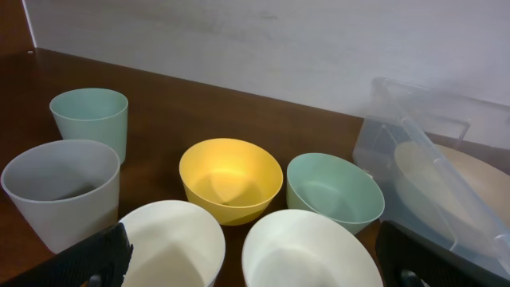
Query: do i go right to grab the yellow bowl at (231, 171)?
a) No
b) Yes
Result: a
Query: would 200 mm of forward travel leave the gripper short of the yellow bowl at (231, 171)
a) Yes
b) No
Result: a
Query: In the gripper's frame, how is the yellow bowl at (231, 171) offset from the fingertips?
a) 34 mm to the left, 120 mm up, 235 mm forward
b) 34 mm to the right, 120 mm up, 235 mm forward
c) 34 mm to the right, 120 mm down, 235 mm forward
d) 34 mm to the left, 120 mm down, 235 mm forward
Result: d
